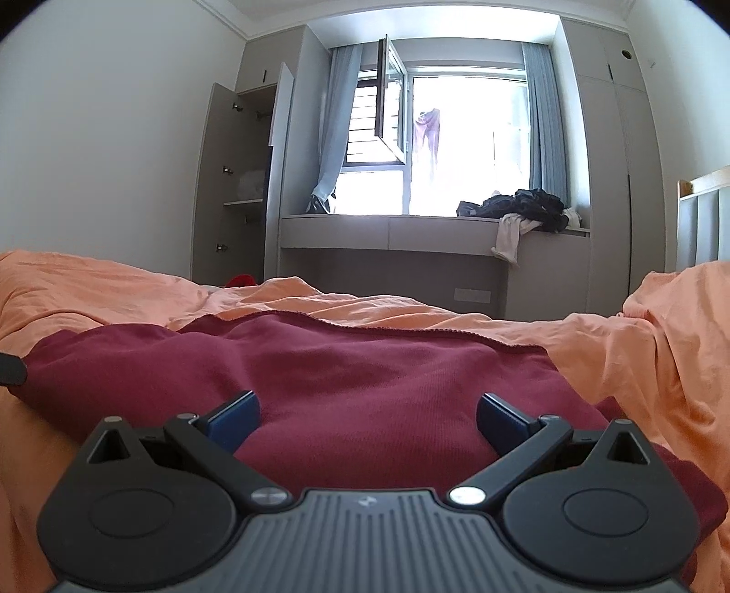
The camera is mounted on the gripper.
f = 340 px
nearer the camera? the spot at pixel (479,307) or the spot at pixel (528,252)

The spot at pixel (528,252) is closer.

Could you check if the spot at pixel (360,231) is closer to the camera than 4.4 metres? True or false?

True.

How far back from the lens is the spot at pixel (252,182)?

Roughly 2.25 metres.

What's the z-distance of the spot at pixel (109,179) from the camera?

Approximately 1.30 metres.

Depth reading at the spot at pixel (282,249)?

Looks like 2.08 metres.

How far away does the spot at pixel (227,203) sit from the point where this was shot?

The camera is 2.15 metres from the spot at pixel (227,203).

